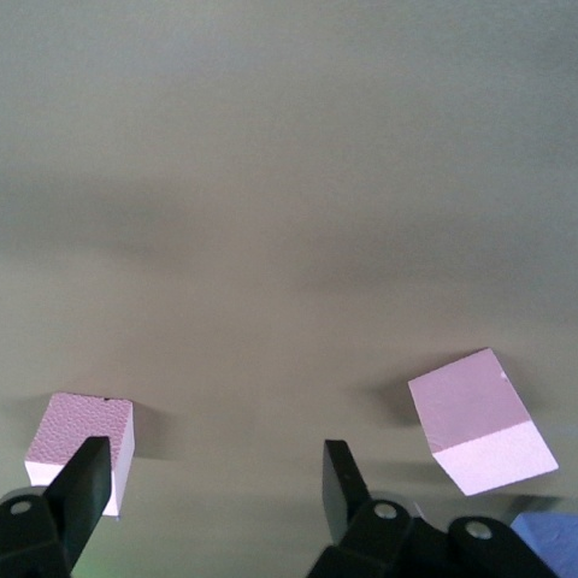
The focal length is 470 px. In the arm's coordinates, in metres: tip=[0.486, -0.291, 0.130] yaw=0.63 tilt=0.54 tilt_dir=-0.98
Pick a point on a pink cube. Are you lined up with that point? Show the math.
Pink cube: at (479, 419)
Going straight down, the gripper lands at: (233, 263)
Offset right in the image ≈ 0.150 m
Offset up in the image ≈ -0.082 m
Image right, in the arm's axes = (cos(yaw), sin(yaw)) = (cos(0.63), sin(0.63)) = (0.808, 0.589)
Image up, in the arm's axes = (-sin(yaw), cos(yaw)) = (-0.589, 0.808)
Move = offset right * image right + offset up * image up = 0.150 * (0.808, 0.589) + (-0.082) * (-0.589, 0.808) = (0.169, 0.022) m
New position = tip + move = (0.486, -0.291) + (0.169, 0.022) = (0.655, -0.269) m
Distance to move = sqrt(0.169^2 + 0.022^2) = 0.170 m
Lined up (within 0.02 m)? 0.170 >= 0.02, so no
